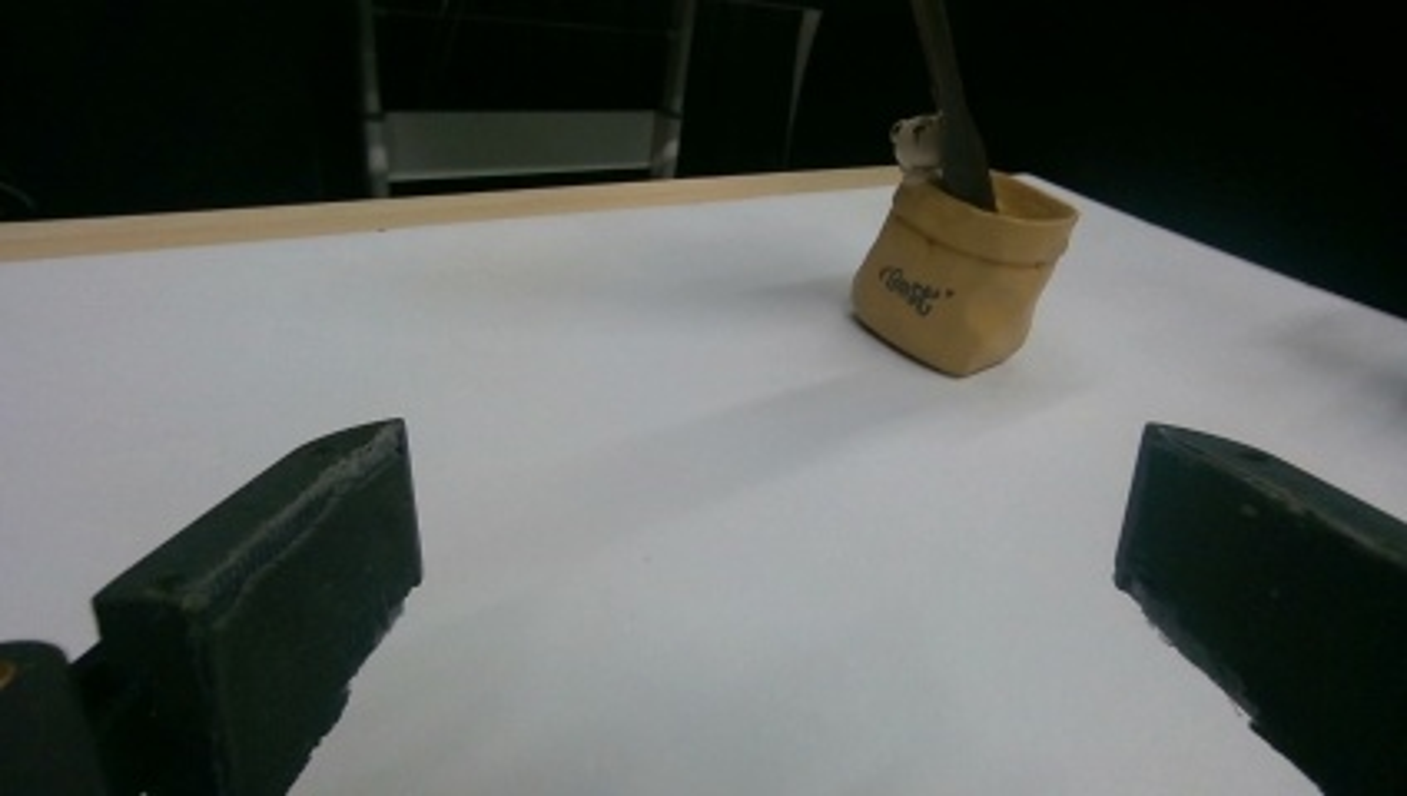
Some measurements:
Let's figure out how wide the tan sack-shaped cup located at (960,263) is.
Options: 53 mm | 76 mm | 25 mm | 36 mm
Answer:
76 mm
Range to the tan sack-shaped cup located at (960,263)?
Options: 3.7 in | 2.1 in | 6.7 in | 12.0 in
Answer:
12.0 in
